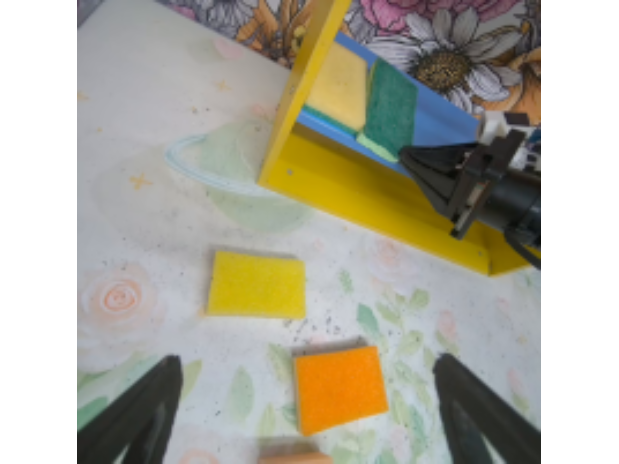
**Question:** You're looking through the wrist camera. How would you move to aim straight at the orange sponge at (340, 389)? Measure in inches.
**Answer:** right 1.5 inches; down 8.2 inches

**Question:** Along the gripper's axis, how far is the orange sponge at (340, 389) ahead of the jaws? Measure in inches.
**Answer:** ~5.0 inches

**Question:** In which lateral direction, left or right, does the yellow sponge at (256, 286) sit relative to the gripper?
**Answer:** left

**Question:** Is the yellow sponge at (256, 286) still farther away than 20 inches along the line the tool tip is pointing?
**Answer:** no

